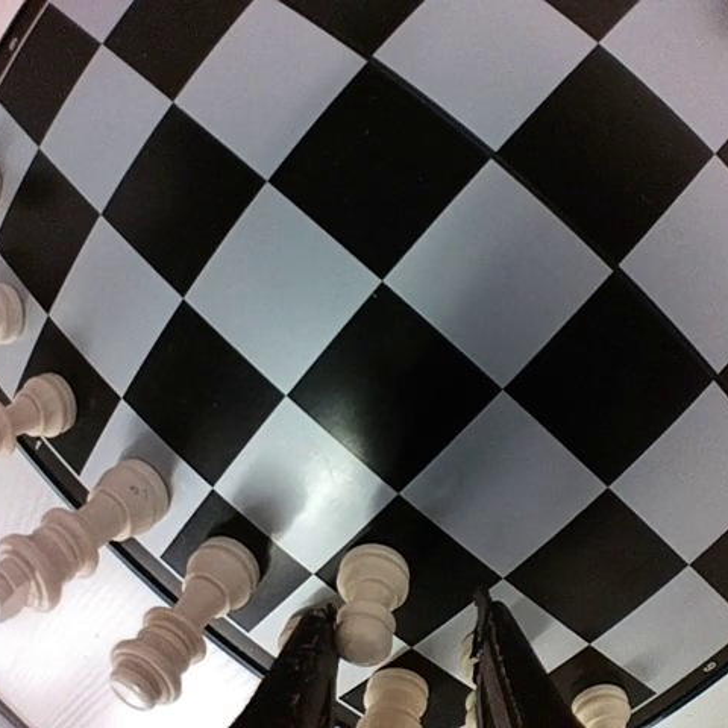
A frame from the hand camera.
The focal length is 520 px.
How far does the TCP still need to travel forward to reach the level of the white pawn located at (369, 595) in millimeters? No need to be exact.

9

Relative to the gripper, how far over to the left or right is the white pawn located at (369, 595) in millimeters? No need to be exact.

left by 7

